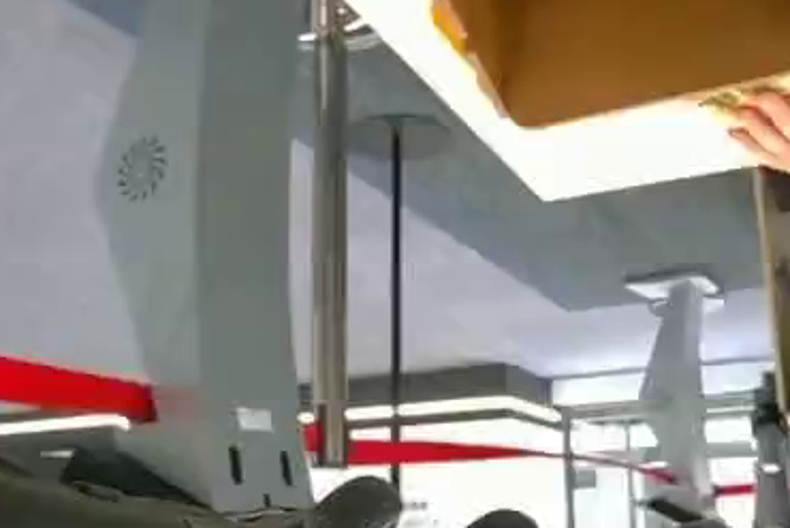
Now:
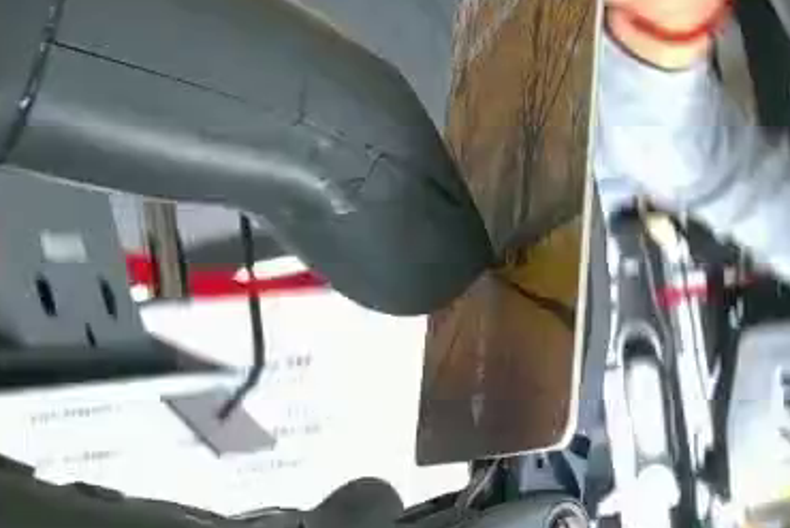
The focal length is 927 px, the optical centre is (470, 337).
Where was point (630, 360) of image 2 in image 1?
out of view
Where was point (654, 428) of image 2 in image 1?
out of view
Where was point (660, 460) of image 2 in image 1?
out of view
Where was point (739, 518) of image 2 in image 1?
out of view
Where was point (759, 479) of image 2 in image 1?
out of view
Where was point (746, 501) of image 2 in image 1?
out of view
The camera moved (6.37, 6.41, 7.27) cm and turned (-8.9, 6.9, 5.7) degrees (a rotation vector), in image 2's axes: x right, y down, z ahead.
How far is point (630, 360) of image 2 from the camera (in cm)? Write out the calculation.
Match in image 1: out of view, so can't triangulate
Depth ≈ 193.7 cm
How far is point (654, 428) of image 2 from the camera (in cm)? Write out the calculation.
Match in image 1: out of view, so can't triangulate
Depth ≈ 192.9 cm
